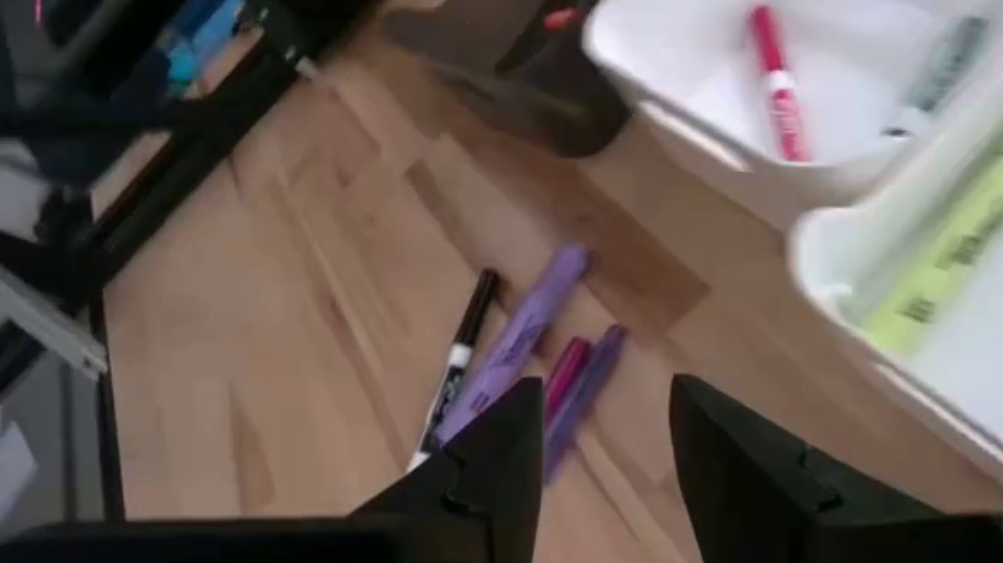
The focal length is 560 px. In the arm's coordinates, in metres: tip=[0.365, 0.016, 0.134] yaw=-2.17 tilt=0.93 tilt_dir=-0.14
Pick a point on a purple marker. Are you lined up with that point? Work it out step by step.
Purple marker: pixel (493, 378)
Where the gripper would land, going straight down: (768, 483)
Gap right in the image ≈ -0.120 m
Gap up in the image ≈ 0.056 m
Image right, in the arm's axes = (cos(yaw), sin(yaw)) = (cos(-2.17), sin(-2.17)) = (-0.564, -0.826)
Image up, in the arm's axes = (-sin(yaw), cos(yaw)) = (0.826, -0.564)
Move = gap right * image right + gap up * image up = -0.120 * (-0.564, -0.826) + 0.056 * (0.826, -0.564) = (0.114, 0.068) m
New position = tip + move = (0.365, 0.016) + (0.114, 0.068) = (0.479, 0.084) m
Distance to move = sqrt(0.114^2 + 0.068^2) = 0.133 m
Lined up (within 0.02 m)? 0.133 >= 0.02, so no
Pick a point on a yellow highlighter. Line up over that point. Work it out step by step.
Yellow highlighter: pixel (990, 201)
Where the gripper would land, going straight down: (768, 483)
Gap right in the image ≈ 0.097 m
Gap up in the image ≈ 0.090 m
Image right, in the arm's axes = (cos(yaw), sin(yaw)) = (cos(-2.17), sin(-2.17)) = (-0.564, -0.826)
Image up, in the arm's axes = (-sin(yaw), cos(yaw)) = (0.826, -0.564)
Move = gap right * image right + gap up * image up = 0.097 * (-0.564, -0.826) + 0.090 * (0.826, -0.564) = (0.020, -0.131) m
New position = tip + move = (0.365, 0.016) + (0.020, -0.131) = (0.385, -0.115) m
Distance to move = sqrt(0.020^2 + (-0.131)^2) = 0.133 m
Already lined up (within 0.02 m)? 0.133 >= 0.02, so no
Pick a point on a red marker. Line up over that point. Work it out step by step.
Red marker: pixel (765, 26)
Where the gripper would land, going straight down: (768, 483)
Gap right in the image ≈ 0.036 m
Gap up in the image ≈ 0.218 m
Image right, in the arm's axes = (cos(yaw), sin(yaw)) = (cos(-2.17), sin(-2.17)) = (-0.564, -0.826)
Image up, in the arm's axes = (-sin(yaw), cos(yaw)) = (0.826, -0.564)
Move = gap right * image right + gap up * image up = 0.036 * (-0.564, -0.826) + 0.218 * (0.826, -0.564) = (0.160, -0.153) m
New position = tip + move = (0.365, 0.016) + (0.160, -0.153) = (0.525, -0.137) m
Distance to move = sqrt(0.160^2 + (-0.153)^2) = 0.221 m
Already lined up (within 0.02 m)? 0.221 >= 0.02, so no
